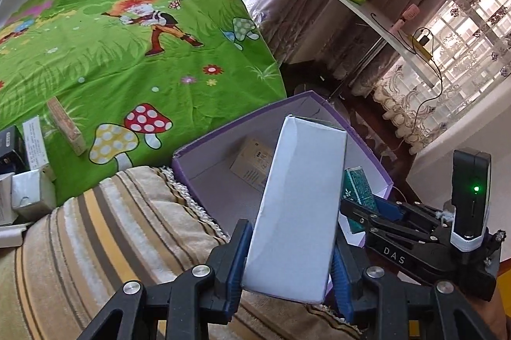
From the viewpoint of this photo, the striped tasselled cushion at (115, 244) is 124 mm away.
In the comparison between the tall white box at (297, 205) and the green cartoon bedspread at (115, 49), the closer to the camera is the tall white box.
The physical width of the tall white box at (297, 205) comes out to 34 mm.
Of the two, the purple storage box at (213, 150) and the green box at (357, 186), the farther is the purple storage box.
